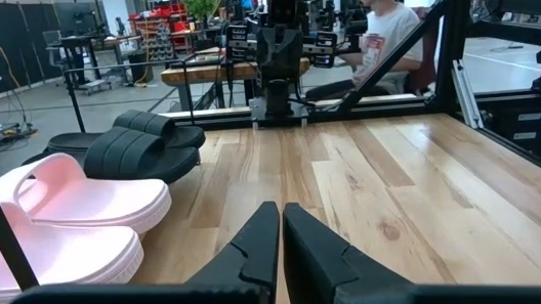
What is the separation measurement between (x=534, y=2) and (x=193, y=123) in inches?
30.79

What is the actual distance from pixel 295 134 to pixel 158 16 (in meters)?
4.553

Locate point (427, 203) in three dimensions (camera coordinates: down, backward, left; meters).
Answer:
(0.067, -0.436, -0.203)

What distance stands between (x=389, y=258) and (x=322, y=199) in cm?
13.4

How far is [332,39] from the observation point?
535 millimetres

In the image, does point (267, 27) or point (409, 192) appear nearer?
point (409, 192)

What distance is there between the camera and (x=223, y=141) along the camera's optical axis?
2.290 feet

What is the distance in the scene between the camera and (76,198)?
35.2 centimetres

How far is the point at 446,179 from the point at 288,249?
468mm

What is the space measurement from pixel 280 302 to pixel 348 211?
0.553 ft

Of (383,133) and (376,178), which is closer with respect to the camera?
(376,178)

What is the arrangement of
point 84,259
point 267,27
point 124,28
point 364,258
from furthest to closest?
1. point 124,28
2. point 267,27
3. point 84,259
4. point 364,258

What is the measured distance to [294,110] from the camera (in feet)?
2.533

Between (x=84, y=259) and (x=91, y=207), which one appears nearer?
(x=84, y=259)

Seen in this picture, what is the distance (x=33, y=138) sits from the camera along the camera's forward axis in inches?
136.83

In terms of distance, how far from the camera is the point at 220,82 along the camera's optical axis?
180.6cm

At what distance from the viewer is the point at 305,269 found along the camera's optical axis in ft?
0.242

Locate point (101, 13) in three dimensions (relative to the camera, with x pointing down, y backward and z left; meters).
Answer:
(-1.997, -4.701, 2.435)

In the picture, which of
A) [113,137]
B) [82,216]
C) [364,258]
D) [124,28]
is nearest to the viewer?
[364,258]

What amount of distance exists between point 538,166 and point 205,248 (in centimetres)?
49.8

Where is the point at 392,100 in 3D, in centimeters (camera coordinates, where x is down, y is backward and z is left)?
(-12.2, -81.2, -29.2)

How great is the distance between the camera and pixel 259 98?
0.862 metres

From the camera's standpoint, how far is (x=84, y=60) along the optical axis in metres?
4.757
